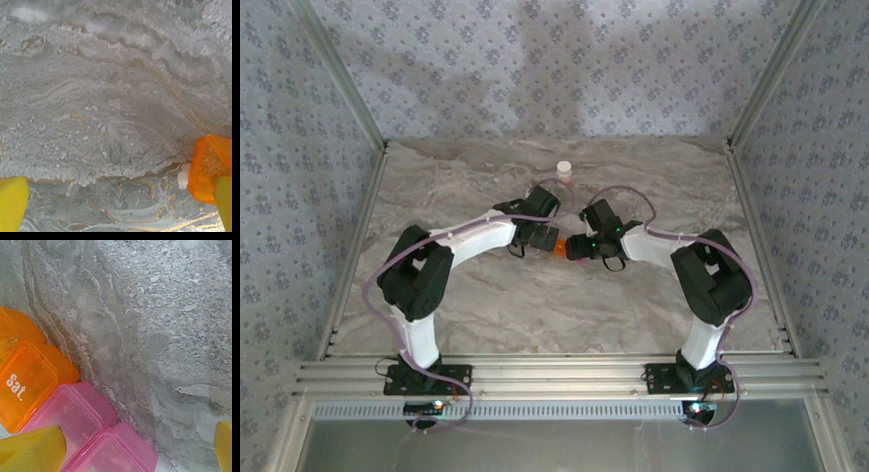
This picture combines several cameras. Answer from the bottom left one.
Input: Under 40 millimetres from the camera, the spot at pixel (78, 405)?
Output: Nope.
Input: Under 200 millimetres from the camera, the spot at pixel (176, 466)?
Output: Yep.
Input: Under 200 millimetres from the camera, the spot at pixel (183, 413)?
Output: Yep.
